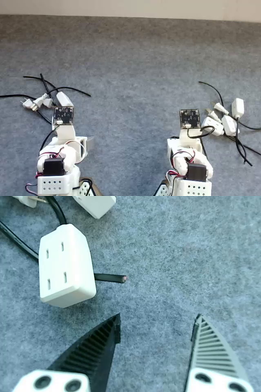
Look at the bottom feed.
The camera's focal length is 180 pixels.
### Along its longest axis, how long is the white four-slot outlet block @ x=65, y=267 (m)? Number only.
0.046

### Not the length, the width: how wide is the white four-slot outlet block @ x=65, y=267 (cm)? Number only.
3.0

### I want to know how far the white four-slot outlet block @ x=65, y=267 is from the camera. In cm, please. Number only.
10.0

